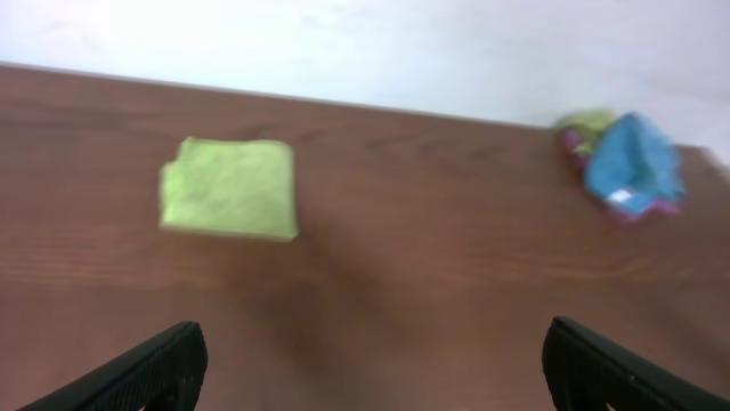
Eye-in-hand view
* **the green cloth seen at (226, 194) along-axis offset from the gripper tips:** 13.0 inches
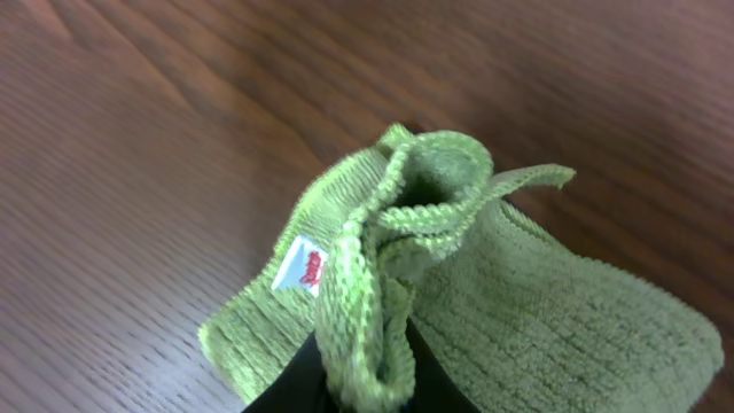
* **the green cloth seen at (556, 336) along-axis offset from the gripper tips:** 1.1 inches
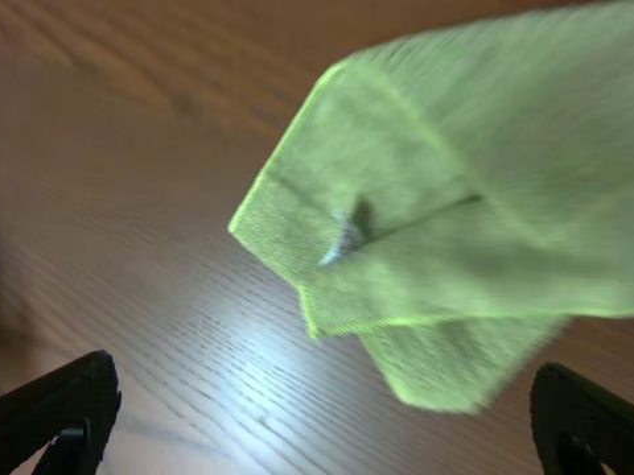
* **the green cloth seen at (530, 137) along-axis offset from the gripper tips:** 5.5 inches
